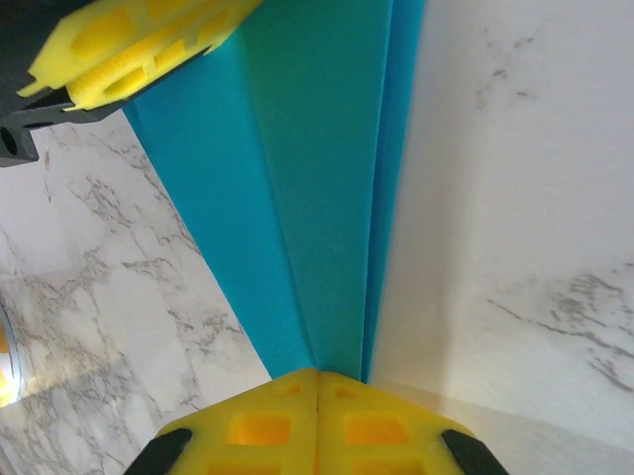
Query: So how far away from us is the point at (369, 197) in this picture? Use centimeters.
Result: about 8.2 centimeters
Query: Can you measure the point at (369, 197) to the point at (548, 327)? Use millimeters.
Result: about 40 millimeters
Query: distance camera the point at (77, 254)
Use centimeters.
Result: about 15.7 centimeters
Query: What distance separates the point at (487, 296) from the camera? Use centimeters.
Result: about 7.1 centimeters
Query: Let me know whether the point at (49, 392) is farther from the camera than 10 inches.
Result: no
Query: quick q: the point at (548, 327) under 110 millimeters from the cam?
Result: yes
